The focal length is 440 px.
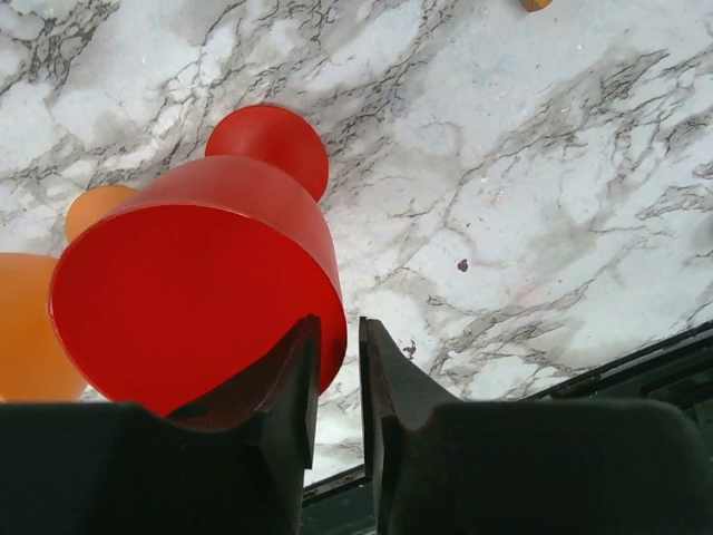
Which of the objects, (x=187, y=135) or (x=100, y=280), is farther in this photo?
(x=187, y=135)

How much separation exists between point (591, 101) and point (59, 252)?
1.173 ft

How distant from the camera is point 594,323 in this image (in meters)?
0.333

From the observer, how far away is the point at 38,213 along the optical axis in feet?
0.926

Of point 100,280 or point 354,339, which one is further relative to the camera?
point 354,339

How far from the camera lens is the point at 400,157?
0.895ft

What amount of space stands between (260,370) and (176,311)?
0.195 feet

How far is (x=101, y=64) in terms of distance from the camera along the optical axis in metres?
0.245

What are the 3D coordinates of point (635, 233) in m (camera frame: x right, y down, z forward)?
(0.191, -0.027, 0.300)

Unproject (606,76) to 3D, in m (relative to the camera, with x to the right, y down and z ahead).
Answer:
(0.145, -0.116, 0.254)

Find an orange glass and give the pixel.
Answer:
[28, 323]

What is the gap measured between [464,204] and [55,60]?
25.5cm

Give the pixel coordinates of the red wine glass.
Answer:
(189,301)

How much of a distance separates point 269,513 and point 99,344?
0.078m

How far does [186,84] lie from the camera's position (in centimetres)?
25.0

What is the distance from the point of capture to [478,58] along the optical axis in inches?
9.79

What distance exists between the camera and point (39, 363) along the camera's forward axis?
0.158 metres

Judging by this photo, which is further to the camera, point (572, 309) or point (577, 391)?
point (577, 391)

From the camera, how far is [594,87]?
257 millimetres
